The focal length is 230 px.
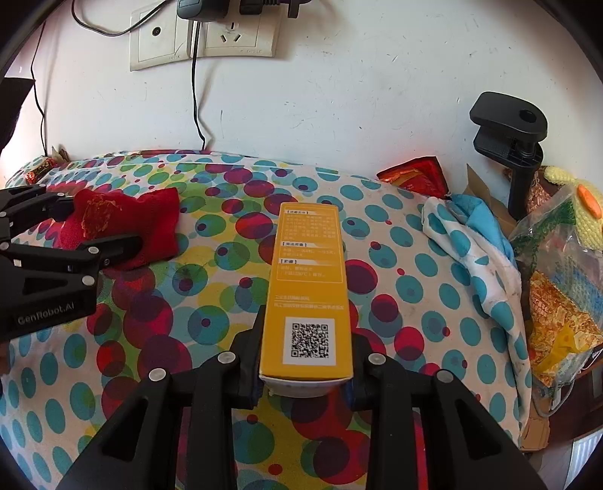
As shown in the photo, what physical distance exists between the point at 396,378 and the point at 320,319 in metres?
0.03

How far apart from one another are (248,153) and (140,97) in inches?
6.29

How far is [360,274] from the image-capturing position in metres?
0.16

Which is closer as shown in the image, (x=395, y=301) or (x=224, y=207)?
(x=395, y=301)

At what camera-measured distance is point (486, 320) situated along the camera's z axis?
0.14 metres

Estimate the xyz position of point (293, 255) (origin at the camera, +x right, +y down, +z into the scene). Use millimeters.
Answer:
(-3, 0, 94)

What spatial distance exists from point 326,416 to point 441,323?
103 millimetres

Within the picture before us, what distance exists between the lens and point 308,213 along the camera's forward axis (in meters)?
0.11

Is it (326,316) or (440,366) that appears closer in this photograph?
(326,316)

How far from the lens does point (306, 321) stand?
0.08m

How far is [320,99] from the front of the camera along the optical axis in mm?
189

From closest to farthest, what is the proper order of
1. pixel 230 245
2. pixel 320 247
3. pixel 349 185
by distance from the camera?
pixel 320 247, pixel 230 245, pixel 349 185

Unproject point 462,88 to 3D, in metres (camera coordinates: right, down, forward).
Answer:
(0.167, -0.173, 0.147)

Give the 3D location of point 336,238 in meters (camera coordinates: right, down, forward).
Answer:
(0.016, -0.008, 0.102)

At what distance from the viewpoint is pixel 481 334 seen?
13.6cm

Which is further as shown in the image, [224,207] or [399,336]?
[224,207]

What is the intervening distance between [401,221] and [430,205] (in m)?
0.03

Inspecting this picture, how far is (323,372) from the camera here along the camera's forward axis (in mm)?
65

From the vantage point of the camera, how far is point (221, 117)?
206mm

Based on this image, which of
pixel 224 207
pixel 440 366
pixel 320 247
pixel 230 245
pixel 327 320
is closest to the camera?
pixel 327 320

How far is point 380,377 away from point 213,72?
0.27 m

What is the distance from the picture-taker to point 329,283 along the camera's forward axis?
8.7 centimetres

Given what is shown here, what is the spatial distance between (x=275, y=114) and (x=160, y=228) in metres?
0.16
